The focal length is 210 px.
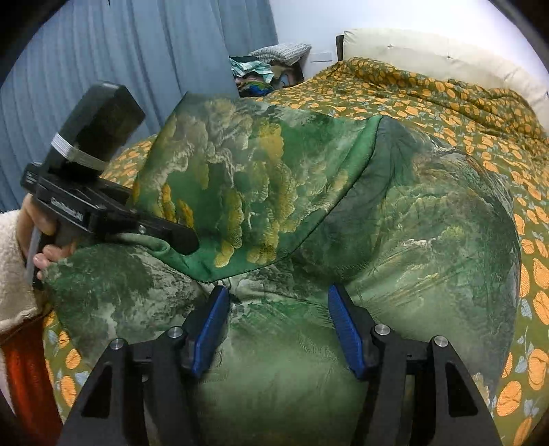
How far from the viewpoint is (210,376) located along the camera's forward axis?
0.232 ft

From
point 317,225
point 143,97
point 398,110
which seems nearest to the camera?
point 317,225

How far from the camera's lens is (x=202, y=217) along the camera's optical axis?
0.158 meters

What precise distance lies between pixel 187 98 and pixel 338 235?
0.190 meters

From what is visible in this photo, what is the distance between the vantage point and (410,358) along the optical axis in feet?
0.191

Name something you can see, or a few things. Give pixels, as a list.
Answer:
- cream headboard (429,51)
- green patterned garment (395,220)

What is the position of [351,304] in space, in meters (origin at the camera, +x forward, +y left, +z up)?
(0.092, -0.037, -0.032)

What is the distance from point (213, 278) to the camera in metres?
0.150

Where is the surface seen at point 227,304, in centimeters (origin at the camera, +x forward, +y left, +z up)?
(10.9, 2.5, -3.7)

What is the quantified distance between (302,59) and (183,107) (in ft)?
7.622

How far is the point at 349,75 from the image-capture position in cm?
107.0

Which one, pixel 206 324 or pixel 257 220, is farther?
pixel 257 220

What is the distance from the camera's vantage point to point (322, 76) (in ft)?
4.071

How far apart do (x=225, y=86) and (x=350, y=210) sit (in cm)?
206.6

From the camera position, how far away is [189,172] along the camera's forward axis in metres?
0.156

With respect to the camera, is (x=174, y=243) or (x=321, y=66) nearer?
(x=174, y=243)

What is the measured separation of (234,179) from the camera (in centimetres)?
14.8

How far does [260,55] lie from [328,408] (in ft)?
7.968
